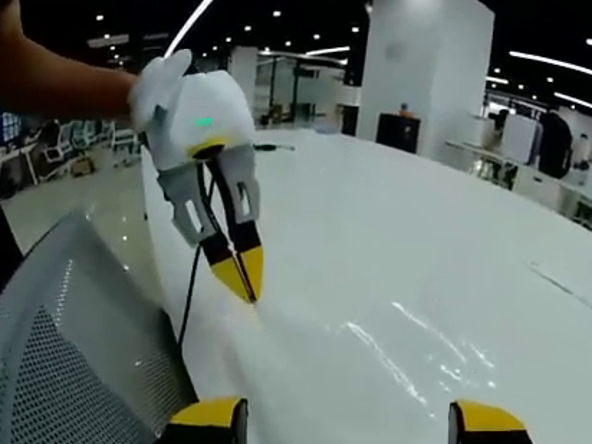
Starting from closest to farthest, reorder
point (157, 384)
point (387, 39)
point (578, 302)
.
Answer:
point (157, 384) < point (578, 302) < point (387, 39)

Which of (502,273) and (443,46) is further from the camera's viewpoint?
(443,46)

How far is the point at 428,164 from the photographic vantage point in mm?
1260

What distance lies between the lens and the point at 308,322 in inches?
12.89

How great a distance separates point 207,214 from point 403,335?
0.242 metres

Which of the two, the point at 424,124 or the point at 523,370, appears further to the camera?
the point at 424,124

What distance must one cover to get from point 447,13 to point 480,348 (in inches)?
115.24

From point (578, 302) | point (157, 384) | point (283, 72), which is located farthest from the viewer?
point (283, 72)

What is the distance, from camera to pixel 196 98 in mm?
183

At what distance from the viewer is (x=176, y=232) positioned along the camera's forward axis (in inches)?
20.53

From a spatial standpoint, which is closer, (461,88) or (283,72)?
(461,88)

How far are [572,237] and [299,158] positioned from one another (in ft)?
3.188

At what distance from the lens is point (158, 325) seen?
11.89 inches

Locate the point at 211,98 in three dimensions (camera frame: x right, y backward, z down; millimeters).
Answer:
(-58, -186, -82)

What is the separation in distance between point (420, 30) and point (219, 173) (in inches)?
114.11

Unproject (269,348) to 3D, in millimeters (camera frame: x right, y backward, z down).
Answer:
(-30, -289, 127)

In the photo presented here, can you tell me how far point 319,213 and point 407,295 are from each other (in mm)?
293

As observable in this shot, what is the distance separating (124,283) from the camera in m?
0.299

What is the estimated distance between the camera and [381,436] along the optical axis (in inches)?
7.67

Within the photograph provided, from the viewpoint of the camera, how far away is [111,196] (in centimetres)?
299.9

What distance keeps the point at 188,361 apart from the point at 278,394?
0.316 ft

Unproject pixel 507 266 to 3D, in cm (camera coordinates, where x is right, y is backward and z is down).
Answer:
(38.9, -45.8, 7.5)

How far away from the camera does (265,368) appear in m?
0.265
